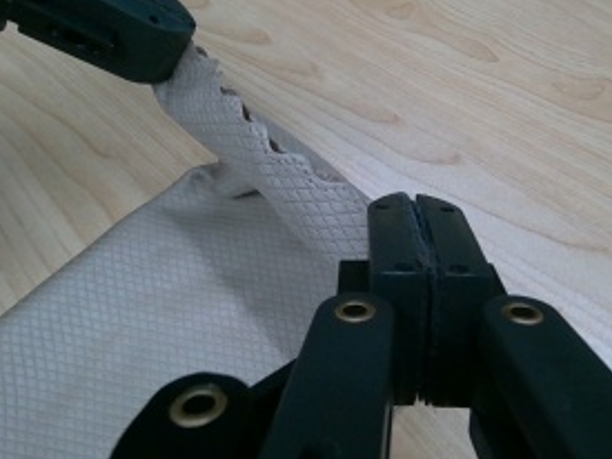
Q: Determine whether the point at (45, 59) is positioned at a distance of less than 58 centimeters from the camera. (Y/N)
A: Y
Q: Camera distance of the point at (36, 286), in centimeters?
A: 19.8 centimeters
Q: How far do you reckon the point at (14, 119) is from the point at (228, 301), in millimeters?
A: 152 millimeters
